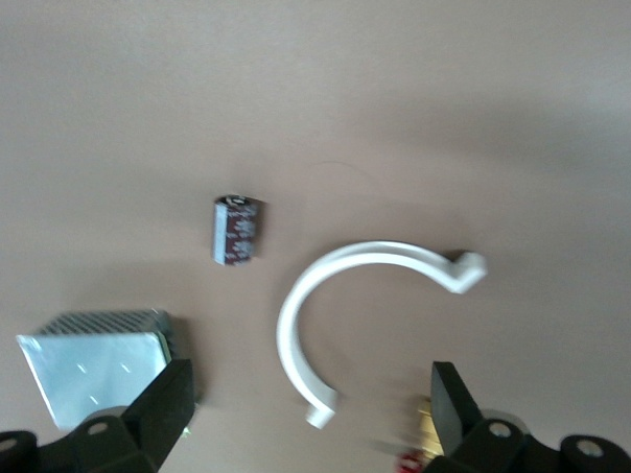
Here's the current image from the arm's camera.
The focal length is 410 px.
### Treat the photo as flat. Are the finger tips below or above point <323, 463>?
The finger tips appear above point <323, 463> in the photo.

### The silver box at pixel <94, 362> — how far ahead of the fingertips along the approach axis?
Moving straight along its axis, the tool tip reaches the level of the silver box at pixel <94, 362> after 17 centimetres.

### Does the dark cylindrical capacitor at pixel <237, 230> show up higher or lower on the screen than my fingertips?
The dark cylindrical capacitor at pixel <237, 230> is higher in the camera image.

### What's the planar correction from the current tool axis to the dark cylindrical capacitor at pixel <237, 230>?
The in-plane displacement from the gripper axis to the dark cylindrical capacitor at pixel <237, 230> amounts to 6 centimetres to the left and 5 centimetres up.

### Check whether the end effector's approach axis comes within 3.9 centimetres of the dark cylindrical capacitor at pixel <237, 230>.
no

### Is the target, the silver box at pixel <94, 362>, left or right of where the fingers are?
Measured against the claw, the silver box at pixel <94, 362> lies left.

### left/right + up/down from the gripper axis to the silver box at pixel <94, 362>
Aligning the claw with the silver box at pixel <94, 362> in the end effector's frame takes 19 centimetres to the left and 6 centimetres down.

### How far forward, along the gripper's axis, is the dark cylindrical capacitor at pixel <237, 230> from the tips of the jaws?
Moving straight along its axis, the tool tip reaches the level of the dark cylindrical capacitor at pixel <237, 230> after 14 centimetres.

